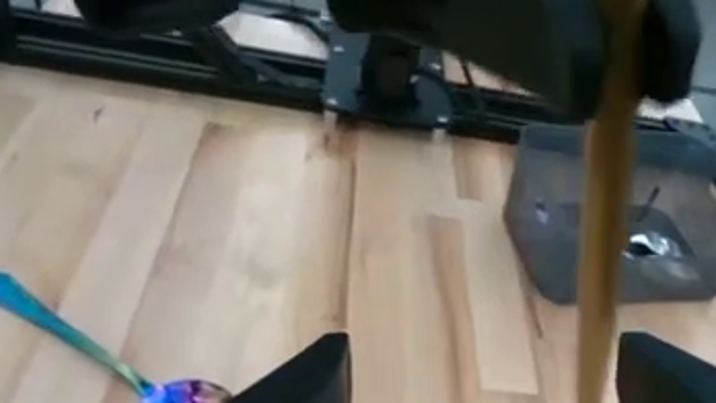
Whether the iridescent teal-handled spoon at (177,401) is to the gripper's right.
Nope

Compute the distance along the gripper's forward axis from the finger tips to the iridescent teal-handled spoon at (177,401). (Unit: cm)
23.2

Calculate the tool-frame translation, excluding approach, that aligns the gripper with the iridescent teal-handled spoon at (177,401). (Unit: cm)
15.7 to the left; 16.5 down

